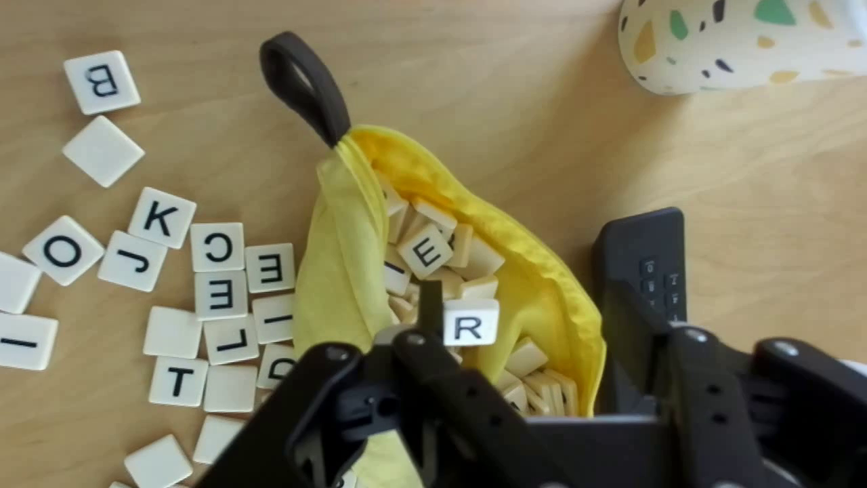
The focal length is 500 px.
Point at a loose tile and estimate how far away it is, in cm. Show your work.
Position in the image: (227, 299)
Edges: (219, 272), (223, 318)
Size in the image = √((223 - 219)² + (318 - 272)²) = 46 px
True size ≈ 1.8 cm
Distance = focal length × true size / size in the image = 500 × 1.8 / 46 = 19.6 cm
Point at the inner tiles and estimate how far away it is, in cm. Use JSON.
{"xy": [423, 253], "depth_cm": 20.5}
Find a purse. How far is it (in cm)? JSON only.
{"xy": [340, 270], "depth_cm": 17.0}
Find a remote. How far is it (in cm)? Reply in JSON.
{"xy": [640, 233], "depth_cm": 22.8}
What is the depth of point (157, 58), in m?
0.186
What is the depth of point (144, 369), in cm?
19.6
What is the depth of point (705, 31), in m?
0.189
